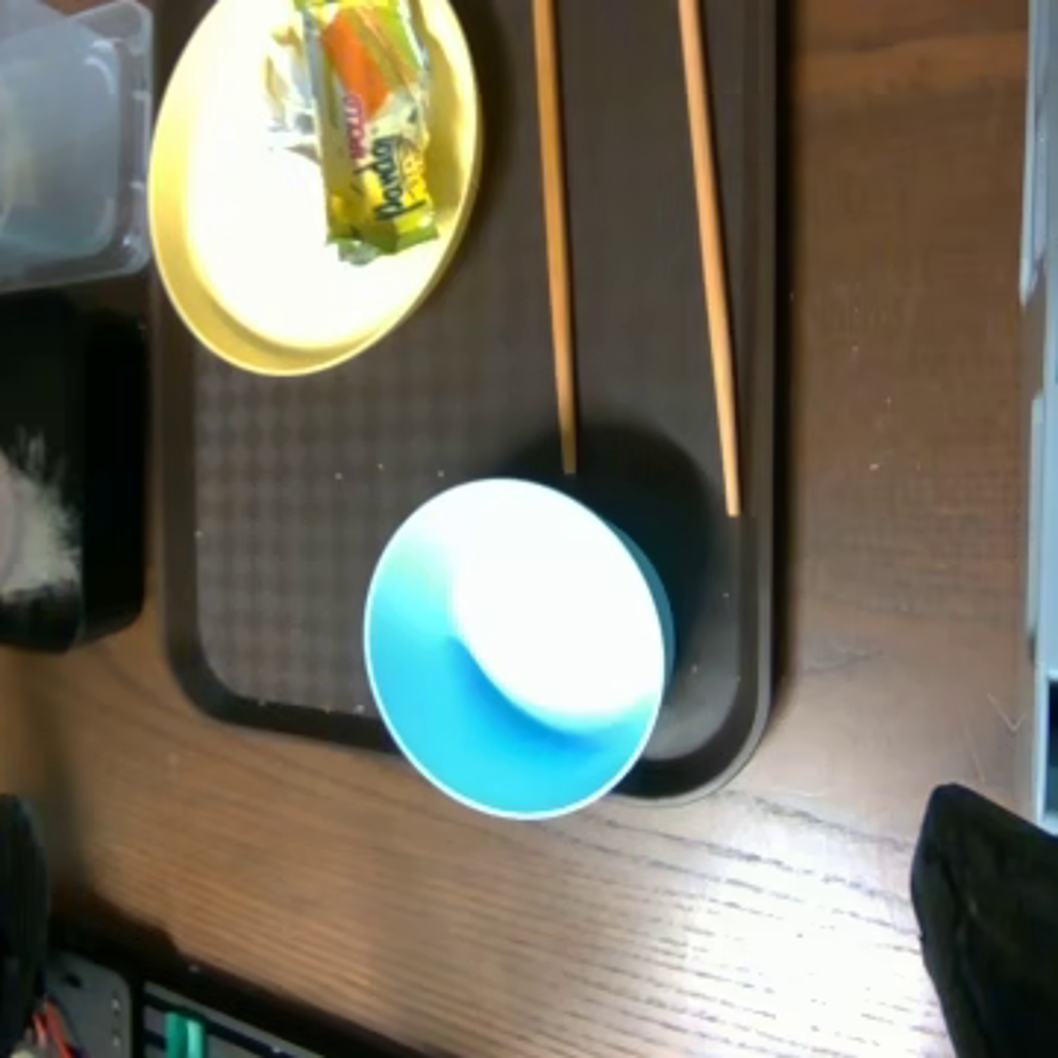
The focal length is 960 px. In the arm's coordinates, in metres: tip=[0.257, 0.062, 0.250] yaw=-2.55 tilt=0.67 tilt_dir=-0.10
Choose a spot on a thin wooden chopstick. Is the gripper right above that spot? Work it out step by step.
Thin wooden chopstick: at (715, 324)
Spot straight below the gripper: (868, 617)
Error right in the image ≈ -0.051 m
Error up in the image ≈ 0.100 m
Image right, in the arm's axes = (cos(yaw), sin(yaw)) = (cos(-2.55), sin(-2.55)) = (-0.830, -0.558)
Image up, in the arm's axes = (-sin(yaw), cos(yaw)) = (0.558, -0.830)
Move = error right × image right + error up × image up = -0.051 × (-0.830, -0.558) + 0.100 × (0.558, -0.830) = (0.098, -0.055) m
Goal = tip + move = (0.257, 0.062) + (0.098, -0.055) = (0.355, 0.007) m
Length of the move = √(0.098² + (-0.055)²) = 0.112 m
Lined up (within 0.02 m)? 0.112 ≥ 0.02, so no
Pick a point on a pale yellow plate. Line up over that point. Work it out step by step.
Pale yellow plate: at (283, 307)
Spot straight below the gripper: (868, 617)
Error right in the image ≈ -0.253 m
Error up in the image ≈ 0.128 m
Image right, in the arm's axes = (cos(yaw), sin(yaw)) = (cos(-2.55), sin(-2.55)) = (-0.830, -0.558)
Image up, in the arm's axes = (-sin(yaw), cos(yaw)) = (0.558, -0.830)
Move = error right × image right + error up × image up = -0.253 × (-0.830, -0.558) + 0.128 × (0.558, -0.830) = (0.281, 0.035) m
Goal = tip + move = (0.257, 0.062) + (0.281, 0.035) = (0.538, 0.097) m
Length of the move = √(0.281² + 0.035²) = 0.283 m
Lined up before moving (within 0.02 m)? 0.283 ≥ 0.02, so no
